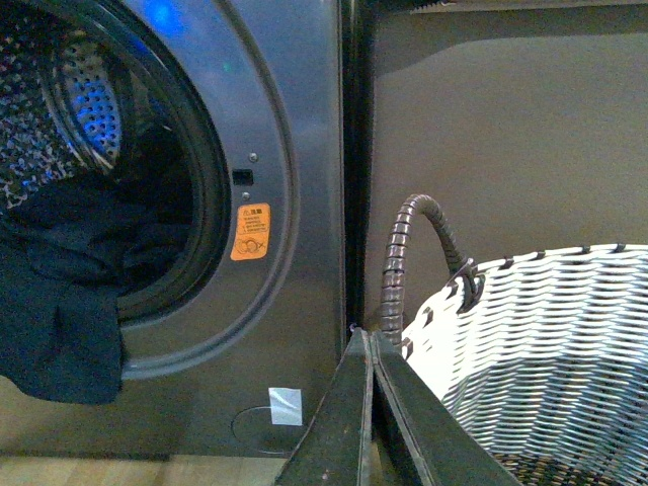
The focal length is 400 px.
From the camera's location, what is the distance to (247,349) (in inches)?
18.52

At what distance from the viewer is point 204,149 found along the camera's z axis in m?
0.355

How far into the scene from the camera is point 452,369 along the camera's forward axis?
0.335m

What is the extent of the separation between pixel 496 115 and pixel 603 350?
0.829ft

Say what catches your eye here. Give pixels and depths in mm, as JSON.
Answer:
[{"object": "white woven basket", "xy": [547, 343], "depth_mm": 380}]

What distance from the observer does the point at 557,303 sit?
1.179 feet

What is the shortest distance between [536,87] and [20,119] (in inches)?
31.53

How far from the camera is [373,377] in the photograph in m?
0.085

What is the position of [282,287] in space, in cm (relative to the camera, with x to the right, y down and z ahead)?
(-4.3, 4.1, 42.0)

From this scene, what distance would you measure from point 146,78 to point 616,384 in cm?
52.3

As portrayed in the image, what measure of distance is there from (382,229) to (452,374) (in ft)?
0.493

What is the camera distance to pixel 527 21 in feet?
0.981

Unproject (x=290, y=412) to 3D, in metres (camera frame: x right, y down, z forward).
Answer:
(-0.045, 0.217, 0.529)

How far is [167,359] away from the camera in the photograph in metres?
0.491

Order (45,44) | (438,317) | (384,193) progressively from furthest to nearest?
(45,44) → (384,193) → (438,317)

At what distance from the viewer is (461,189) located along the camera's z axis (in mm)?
373

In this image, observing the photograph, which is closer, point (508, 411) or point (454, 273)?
point (454, 273)

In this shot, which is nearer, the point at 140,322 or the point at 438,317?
the point at 438,317
